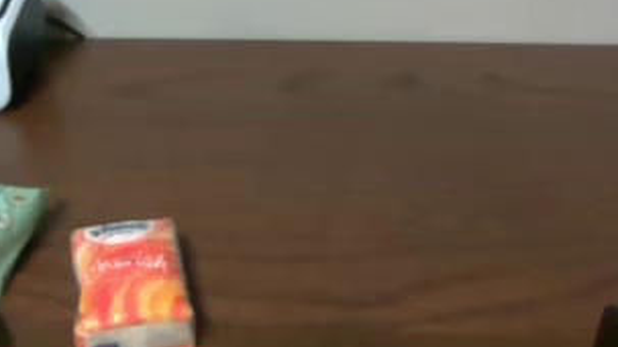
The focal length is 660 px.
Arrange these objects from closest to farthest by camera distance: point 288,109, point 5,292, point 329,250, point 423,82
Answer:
point 5,292 → point 329,250 → point 288,109 → point 423,82

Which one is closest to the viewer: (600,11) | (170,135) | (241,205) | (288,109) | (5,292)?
(5,292)

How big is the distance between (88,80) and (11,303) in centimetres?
25.3

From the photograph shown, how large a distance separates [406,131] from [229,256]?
0.178 meters

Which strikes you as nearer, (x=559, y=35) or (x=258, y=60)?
(x=258, y=60)

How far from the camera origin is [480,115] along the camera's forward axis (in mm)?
502

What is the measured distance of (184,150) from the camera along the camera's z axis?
0.447 meters

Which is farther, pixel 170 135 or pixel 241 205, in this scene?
pixel 170 135

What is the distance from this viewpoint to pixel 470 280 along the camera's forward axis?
0.356m

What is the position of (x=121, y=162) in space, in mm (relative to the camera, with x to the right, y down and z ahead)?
(-126, -8, 432)

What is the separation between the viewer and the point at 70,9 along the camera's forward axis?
58.5 cm

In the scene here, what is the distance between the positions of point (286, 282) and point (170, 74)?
0.261m

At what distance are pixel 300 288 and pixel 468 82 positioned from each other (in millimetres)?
275

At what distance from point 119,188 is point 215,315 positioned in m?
0.125

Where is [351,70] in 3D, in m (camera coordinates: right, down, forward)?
(0.035, -0.087, 0.559)

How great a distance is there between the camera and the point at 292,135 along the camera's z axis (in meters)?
0.468

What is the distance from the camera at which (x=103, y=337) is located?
283 mm

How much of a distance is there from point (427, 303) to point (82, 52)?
393 millimetres

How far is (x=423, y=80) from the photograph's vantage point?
21.58 inches

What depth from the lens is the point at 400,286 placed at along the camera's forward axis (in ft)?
1.149

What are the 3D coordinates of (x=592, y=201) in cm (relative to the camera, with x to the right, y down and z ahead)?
(16.9, 1.6, 42.0)

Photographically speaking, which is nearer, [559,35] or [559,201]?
[559,201]

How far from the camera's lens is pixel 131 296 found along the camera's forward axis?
0.950 feet
